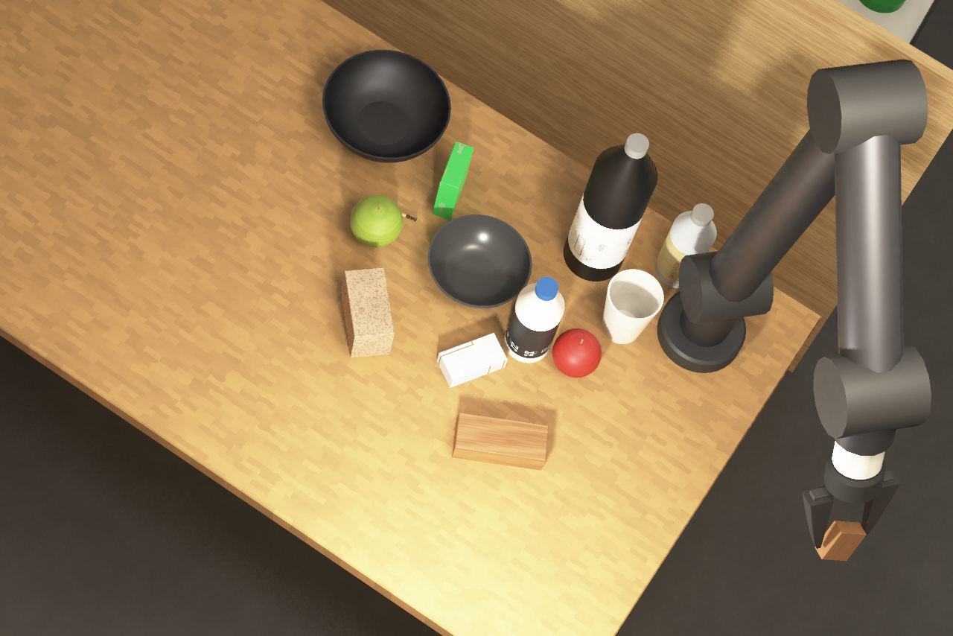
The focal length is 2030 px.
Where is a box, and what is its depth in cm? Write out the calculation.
Location: (367, 312)
Opposite edges: (361, 269), (373, 354)
Apparent size = sqrt((373 - 361)^2 + (354 - 269)^2) = 86 px
Real size: about 11.8 cm
Distance = focal length * real size / apparent size = 2030 * 11.8 / 86 = 278.5 cm
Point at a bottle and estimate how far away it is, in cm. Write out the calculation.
Location: (534, 321)
Opposite edges: (513, 311), (556, 327)
Apparent size = sqrt((556 - 513)^2 + (327 - 311)^2) = 46 px
Real size: about 6.3 cm
Distance = focal length * real size / apparent size = 2030 * 6.3 / 46 = 278.0 cm
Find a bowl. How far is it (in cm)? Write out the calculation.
Location: (479, 261)
Opposite edges: (444, 225), (515, 296)
Apparent size = sqrt((515 - 444)^2 + (296 - 225)^2) = 100 px
Real size: about 14.3 cm
Distance = focal length * real size / apparent size = 2030 * 14.3 / 100 = 290.3 cm
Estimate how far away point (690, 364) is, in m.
2.851
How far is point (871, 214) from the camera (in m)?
2.226
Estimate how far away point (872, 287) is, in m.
2.241
